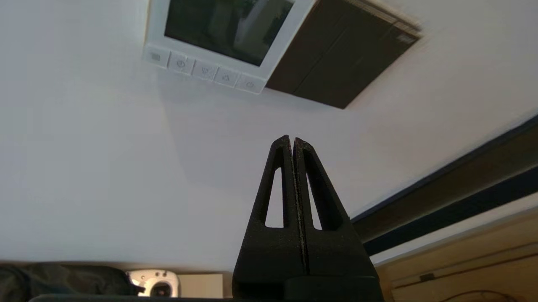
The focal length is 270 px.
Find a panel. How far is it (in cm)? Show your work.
Position in the image: (159, 25)
Edges: (145, 46), (287, 46)
Size in the image = 287 - 145 = 142 px
Real size ≈ 9.1 cm
Distance = focal length × real size / size in the image = 270 × 9.1 / 142 = 17.3 cm
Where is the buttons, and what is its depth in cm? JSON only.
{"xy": [203, 70], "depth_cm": 19.0}
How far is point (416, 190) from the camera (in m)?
0.42
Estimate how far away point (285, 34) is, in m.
0.17
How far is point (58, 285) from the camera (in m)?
0.52
